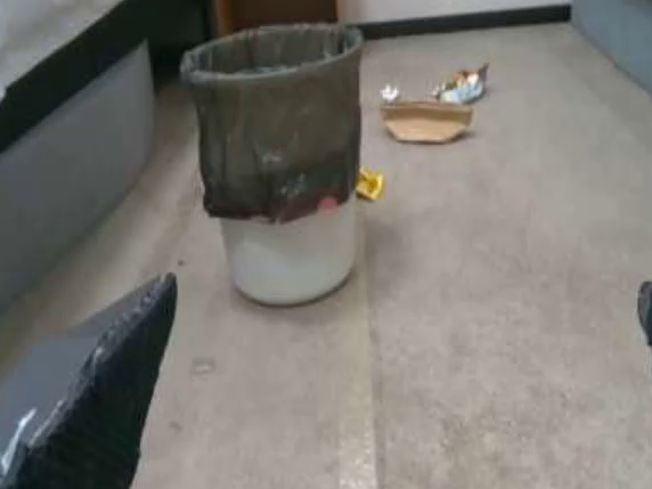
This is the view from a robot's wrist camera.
foreground pick, the surface at (406,0) vs the surface at (349,325): surface at (349,325)
foreground pick, the surface at (539,451) vs the surface at (31,79): surface at (539,451)
foreground pick, the surface at (556,99) vs the surface at (84,40): surface at (84,40)
the surface at (349,325) distance from the surface at (31,79) (cm): 58.6
camera range to the surface at (620,391) (cm): 60.3
